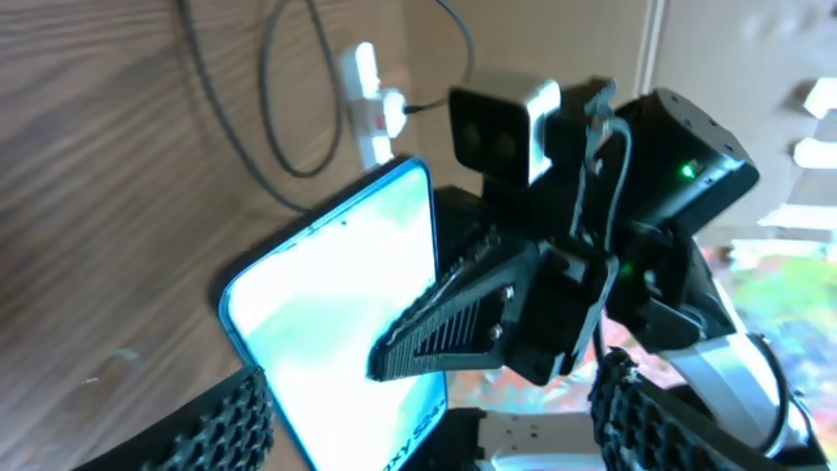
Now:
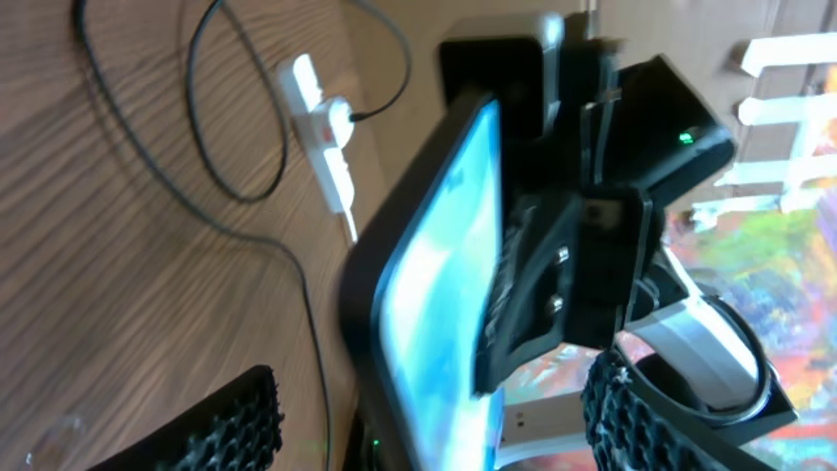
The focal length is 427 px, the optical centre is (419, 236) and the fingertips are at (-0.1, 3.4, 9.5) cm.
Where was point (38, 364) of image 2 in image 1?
[108, 295]
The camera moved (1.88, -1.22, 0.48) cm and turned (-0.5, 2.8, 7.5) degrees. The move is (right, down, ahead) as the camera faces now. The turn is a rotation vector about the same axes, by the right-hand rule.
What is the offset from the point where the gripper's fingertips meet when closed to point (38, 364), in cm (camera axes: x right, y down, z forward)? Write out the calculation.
Same point in image 1: (108, 295)
Lens distortion: small
Without the rotation = (108, 295) rotated by (0.5, -2.8, -7.5) degrees = (86, 336)
Disparity in x = 86 - 38 = 48 px
Pixels from centre = 86 - 419 = -333 px
Depth = (focal length * move right - pixels from centre * move ahead) / disparity = (427 * 1.88 - (-333) * 0.48) / 48 = (802.76 - (-159.84)) / 48 = 962.6 / 48 = 20.1 cm
Right of the camera ~ -18.2 cm
Down from the camera ~ 6.1 cm
From the fingertips = (right, down, depth) - fingertips = (-18.2, 6.1, 20.1) - (-0.1, 3.4, 9.5) = (-18.1, 2.7, 10.6) cm
Between the fingers? no
